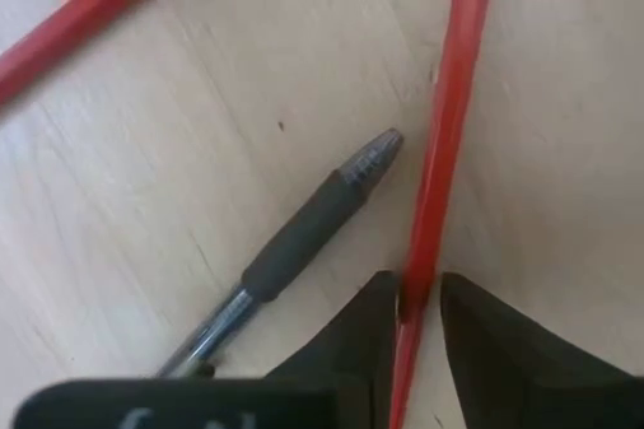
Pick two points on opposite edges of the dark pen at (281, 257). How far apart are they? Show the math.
Physical size ≈ 1.1 cm
Opposite edges: (267, 244), (298, 272)
Size in pixels = √((298 - 267)² + (272 - 244)²) = 42 px
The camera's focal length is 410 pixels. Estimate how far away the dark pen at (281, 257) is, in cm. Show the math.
Depth = focal length · physical size / size in pixels = 410 · 1.1 / 42 = 10.7 cm
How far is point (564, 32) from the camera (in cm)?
9.0
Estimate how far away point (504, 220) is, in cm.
10.4
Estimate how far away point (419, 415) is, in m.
0.12
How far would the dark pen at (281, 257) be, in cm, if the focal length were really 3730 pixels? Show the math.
Depth = focal length · physical size / size in pixels = 3730 · 1.1 / 42 = 97.7 cm
